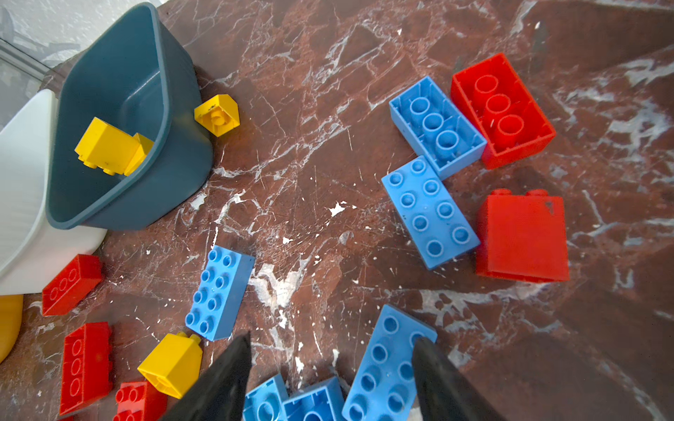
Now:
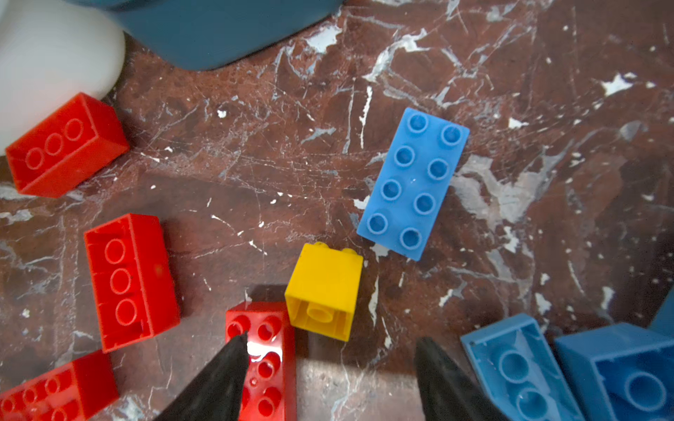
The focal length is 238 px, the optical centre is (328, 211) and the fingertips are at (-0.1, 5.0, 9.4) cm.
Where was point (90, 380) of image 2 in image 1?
out of view
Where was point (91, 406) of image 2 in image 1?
out of view
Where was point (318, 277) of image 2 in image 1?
[160, 357]
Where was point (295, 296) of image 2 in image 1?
[144, 371]
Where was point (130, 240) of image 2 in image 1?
[83, 339]
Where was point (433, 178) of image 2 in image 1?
[216, 288]
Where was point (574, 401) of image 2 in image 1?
out of view
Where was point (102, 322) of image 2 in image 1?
[62, 395]
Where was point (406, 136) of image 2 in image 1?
[211, 262]
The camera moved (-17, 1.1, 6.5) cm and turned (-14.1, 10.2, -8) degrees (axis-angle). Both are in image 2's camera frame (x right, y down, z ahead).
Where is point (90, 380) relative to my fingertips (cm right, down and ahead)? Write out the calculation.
Same point in image 1: out of view, so can't triangulate
Estimated depth ≈ 14.0 cm
Right of the camera ≈ -14.1 cm
Down from the camera ≈ 9.4 cm
Offset = (right, down, depth) - fingertips = (-14.1, 9.4, 14.0) - (-0.1, 5.0, 9.4) = (-14.0, 4.4, 4.6) cm
Would closing now pinch that exact spot? no
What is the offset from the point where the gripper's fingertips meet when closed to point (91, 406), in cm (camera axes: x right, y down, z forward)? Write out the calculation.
Same point in image 1: out of view, so can't triangulate
Estimated depth ≈ 13.6 cm
Right of the camera ≈ -13.6 cm
Down from the camera ≈ 10.5 cm
Offset = (right, down, depth) - fingertips = (-13.6, 10.5, 13.6) - (-0.1, 5.0, 9.4) = (-13.5, 5.5, 4.2) cm
Would closing now pinch that exact spot? no
